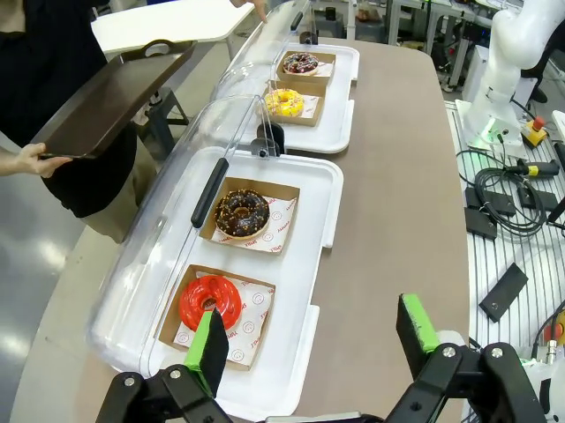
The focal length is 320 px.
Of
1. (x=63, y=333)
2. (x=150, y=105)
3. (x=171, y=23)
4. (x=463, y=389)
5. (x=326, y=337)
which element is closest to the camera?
(x=463, y=389)

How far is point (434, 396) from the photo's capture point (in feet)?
0.24

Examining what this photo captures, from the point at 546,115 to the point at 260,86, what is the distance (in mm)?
2922

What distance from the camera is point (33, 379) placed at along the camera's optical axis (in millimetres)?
1139

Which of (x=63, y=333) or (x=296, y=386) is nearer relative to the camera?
(x=296, y=386)

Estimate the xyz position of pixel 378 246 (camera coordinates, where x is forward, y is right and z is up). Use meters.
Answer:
(0.516, 0.161, -0.050)

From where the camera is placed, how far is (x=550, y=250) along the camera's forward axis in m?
0.62

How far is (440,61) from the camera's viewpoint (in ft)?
7.33

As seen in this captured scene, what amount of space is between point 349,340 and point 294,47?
80.0cm

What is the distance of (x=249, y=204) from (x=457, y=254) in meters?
0.37

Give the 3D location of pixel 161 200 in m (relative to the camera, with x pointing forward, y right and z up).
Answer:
(0.385, -0.152, 0.020)

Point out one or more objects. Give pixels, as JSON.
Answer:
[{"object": "red donut", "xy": [210, 300]}]

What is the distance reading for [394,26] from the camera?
84.75 inches

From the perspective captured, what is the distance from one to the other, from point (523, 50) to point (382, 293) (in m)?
0.69

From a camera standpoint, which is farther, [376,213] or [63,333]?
[63,333]

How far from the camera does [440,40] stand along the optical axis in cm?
237.7

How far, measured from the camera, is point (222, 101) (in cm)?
47.2

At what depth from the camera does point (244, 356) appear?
0.42 m
